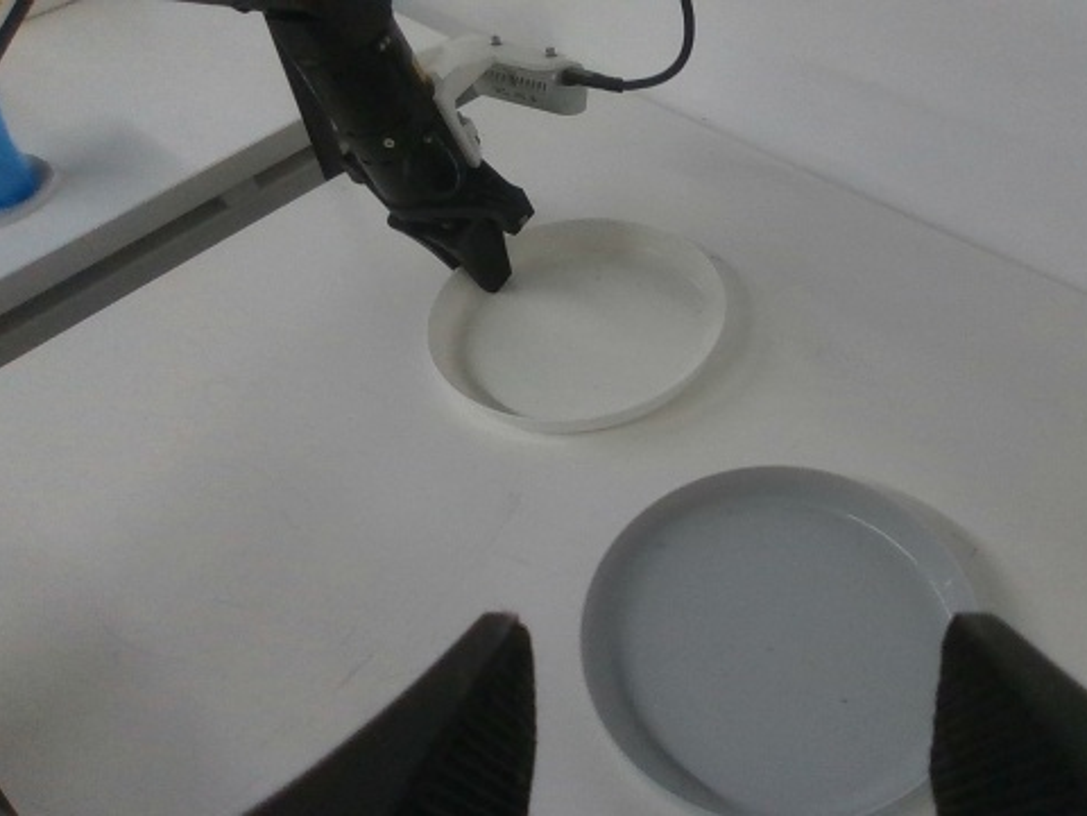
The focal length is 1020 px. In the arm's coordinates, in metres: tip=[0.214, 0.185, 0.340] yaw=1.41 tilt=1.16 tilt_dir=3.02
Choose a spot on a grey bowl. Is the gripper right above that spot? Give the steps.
Grey bowl: at (777, 613)
Going straight down, the gripper lands: below the image
Error right in the image ≈ 0.013 m
Error up in the image ≈ 0.224 m
Image right, in the arm's axes = (cos(yaw), sin(yaw)) = (cos(1.41), sin(1.41)) = (0.160, 0.987)
Image up, in the arm's axes = (-sin(yaw), cos(yaw)) = (-0.987, 0.160)
Move = error right × image right + error up × image up = 0.013 × (0.160, 0.987) + 0.224 × (-0.987, 0.160) = (-0.219, 0.049) m
New position = tip + move = (0.214, 0.185) + (-0.219, 0.049) = (-0.005, 0.234) m
Length of the move = √((-0.219)² + 0.049²) = 0.224 m
Lined up (within 0.02 m)? 0.224 ≥ 0.02, so no
